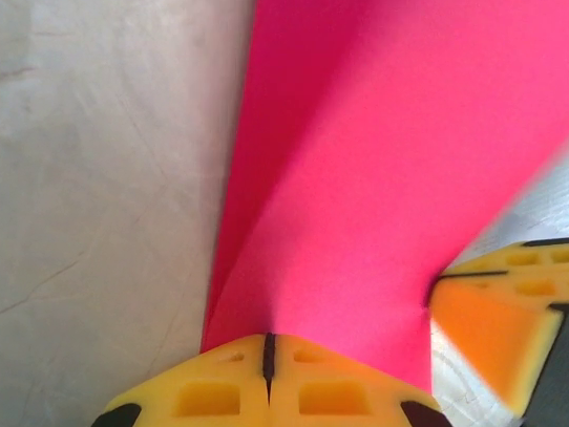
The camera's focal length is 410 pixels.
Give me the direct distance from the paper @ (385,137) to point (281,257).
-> 1.2 in.
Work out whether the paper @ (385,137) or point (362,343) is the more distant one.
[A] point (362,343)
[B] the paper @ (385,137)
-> [A]
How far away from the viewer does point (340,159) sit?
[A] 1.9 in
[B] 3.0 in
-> [B]
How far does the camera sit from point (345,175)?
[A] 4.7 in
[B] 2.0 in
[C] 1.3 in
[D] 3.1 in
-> [D]
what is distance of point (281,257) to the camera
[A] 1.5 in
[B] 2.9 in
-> [B]
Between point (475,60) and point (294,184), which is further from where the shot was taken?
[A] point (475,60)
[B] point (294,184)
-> [A]
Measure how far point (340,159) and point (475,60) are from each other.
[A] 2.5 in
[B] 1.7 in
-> [B]
